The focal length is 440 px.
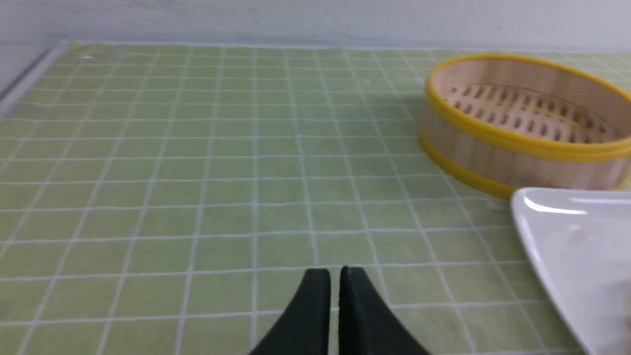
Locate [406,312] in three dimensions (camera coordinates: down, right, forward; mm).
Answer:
(92, 63, 317)

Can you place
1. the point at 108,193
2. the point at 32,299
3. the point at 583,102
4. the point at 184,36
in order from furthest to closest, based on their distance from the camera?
the point at 184,36 > the point at 583,102 > the point at 108,193 > the point at 32,299

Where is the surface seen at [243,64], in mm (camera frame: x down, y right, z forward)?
(-182, -113, 682)

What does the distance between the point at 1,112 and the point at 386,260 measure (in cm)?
48.1

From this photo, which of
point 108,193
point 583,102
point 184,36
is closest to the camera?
point 108,193

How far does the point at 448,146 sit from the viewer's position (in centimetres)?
44.5

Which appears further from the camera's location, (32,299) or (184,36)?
(184,36)

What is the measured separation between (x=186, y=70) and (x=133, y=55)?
0.104 meters

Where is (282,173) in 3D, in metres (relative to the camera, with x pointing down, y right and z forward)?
(-0.009, -0.036, 0.450)

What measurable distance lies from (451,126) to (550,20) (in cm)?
48.4

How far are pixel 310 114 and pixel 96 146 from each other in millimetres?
245

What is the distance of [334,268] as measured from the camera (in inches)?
13.70

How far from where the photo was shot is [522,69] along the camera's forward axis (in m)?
0.547

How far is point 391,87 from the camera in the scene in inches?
25.10

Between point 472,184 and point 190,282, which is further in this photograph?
point 472,184

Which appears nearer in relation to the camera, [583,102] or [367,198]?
[367,198]

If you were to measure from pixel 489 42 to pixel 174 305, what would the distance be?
2.305 feet

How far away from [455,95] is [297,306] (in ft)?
1.638

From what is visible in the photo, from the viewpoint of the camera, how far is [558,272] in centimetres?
34.7

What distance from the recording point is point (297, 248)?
0.364 meters

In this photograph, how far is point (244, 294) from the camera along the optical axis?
1.062 feet

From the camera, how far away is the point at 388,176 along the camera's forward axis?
45.3cm

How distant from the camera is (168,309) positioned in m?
0.310
